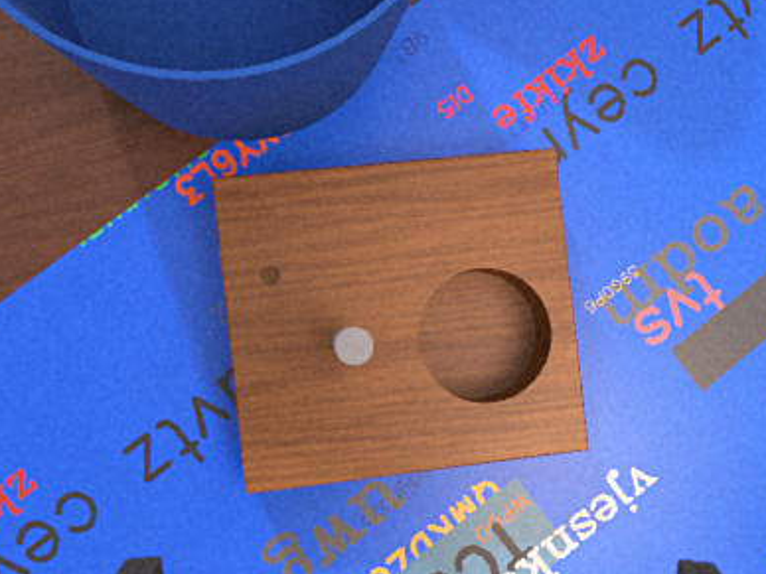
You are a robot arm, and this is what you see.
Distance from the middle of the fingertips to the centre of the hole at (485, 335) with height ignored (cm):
4
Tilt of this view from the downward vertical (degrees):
5
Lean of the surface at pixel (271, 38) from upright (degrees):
90
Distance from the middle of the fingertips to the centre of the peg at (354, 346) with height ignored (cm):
3
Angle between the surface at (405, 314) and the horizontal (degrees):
0
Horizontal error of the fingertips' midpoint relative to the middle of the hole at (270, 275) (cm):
5
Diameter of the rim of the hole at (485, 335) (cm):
3
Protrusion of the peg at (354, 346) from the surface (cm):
5
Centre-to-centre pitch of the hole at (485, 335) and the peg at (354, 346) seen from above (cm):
3
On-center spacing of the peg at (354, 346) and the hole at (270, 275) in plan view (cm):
2
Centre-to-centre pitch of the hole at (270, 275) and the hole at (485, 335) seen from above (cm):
5
